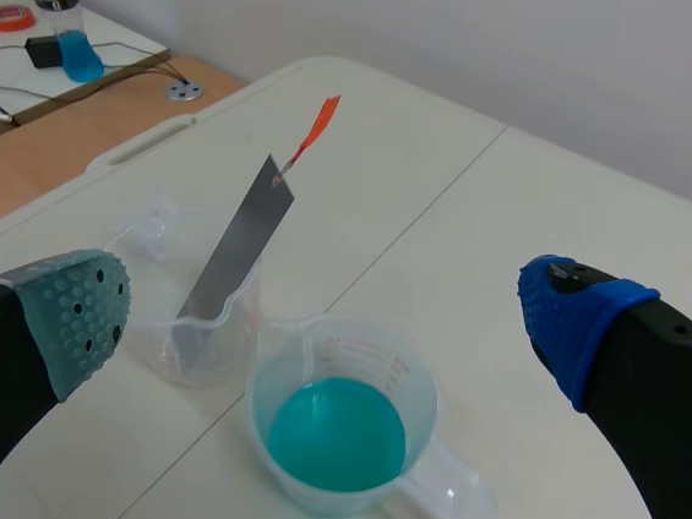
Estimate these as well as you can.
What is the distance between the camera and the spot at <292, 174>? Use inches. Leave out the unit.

18.5

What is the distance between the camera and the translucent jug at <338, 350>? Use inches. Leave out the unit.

10.9

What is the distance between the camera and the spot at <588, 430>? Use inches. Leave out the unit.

12.4

